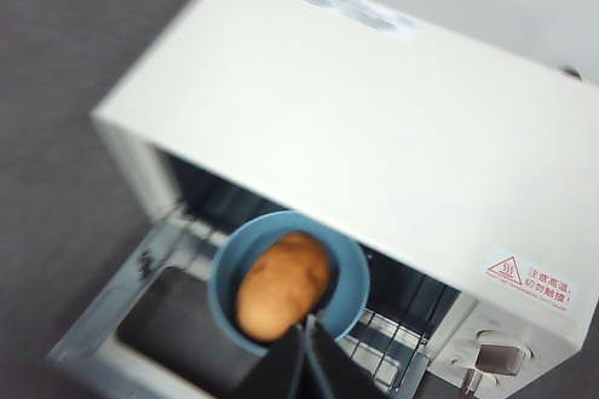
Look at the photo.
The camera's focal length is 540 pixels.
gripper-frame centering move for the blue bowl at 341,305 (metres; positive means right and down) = (0.027, 0.144)
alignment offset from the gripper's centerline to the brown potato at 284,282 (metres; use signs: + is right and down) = (-0.018, 0.112)
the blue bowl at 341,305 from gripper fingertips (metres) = 0.313
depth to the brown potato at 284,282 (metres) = 0.410
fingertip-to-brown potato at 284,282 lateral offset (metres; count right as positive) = -0.018
